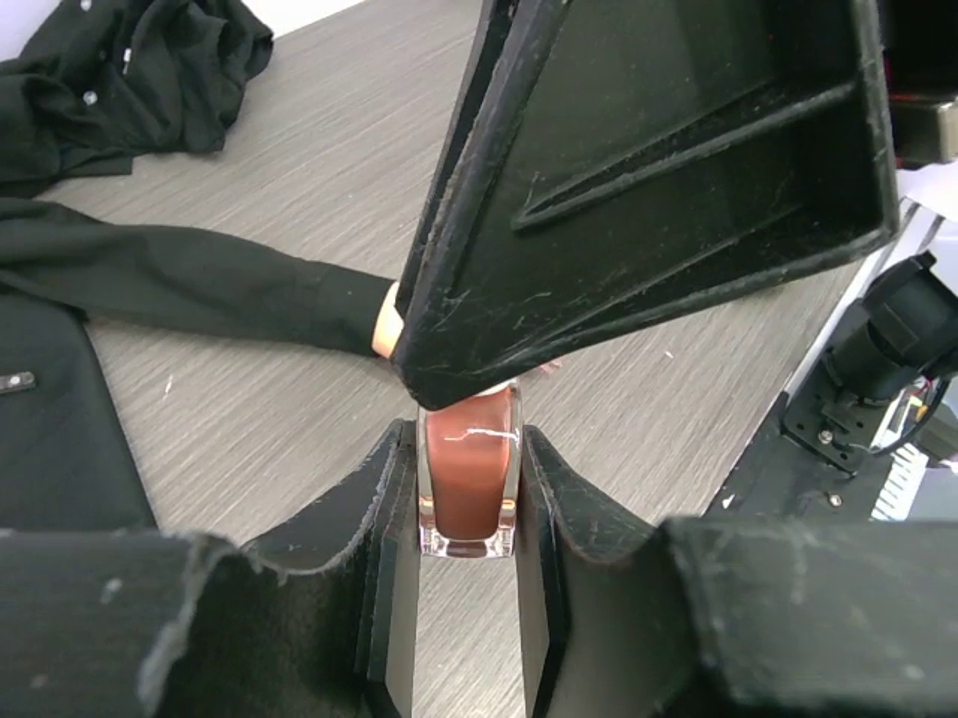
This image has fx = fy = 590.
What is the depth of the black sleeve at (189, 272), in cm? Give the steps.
Actual size ~ 8.0 cm
Edges: (179, 329), (197, 229)
Size in the image = sqrt((197 - 179)**2 + (329 - 229)**2) = 102 px
Distance = focal length * actual size / size in the image = 590 * 8.0 / 102 = 46.3 cm
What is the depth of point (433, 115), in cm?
66.5
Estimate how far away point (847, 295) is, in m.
0.592
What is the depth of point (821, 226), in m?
0.092
